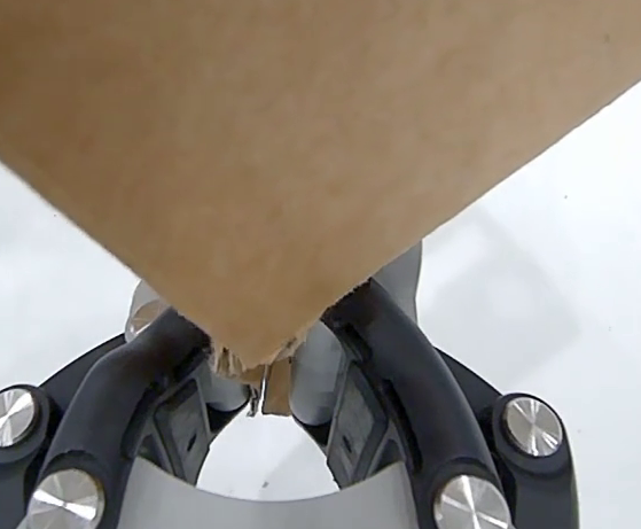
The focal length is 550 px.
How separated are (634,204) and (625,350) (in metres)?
0.06

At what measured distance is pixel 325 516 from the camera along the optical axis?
6.8 cm

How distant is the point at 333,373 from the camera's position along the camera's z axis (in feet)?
0.30

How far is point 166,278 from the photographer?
6.2 cm

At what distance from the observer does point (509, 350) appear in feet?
0.70

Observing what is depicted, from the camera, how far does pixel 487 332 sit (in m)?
0.22

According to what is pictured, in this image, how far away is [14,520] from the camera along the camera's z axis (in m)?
0.07

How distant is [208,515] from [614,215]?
203 mm

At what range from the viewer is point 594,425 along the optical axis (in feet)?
0.68

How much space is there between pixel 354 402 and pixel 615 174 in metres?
0.19

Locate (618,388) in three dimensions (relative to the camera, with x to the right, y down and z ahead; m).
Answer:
(0.101, 0.043, 0.208)

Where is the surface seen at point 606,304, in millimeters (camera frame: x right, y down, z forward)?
(102, 16, 215)

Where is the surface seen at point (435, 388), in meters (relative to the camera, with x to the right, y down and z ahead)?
(0.014, 0.016, 0.078)

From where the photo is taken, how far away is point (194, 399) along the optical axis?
3.39 inches

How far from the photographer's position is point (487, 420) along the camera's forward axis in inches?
3.20
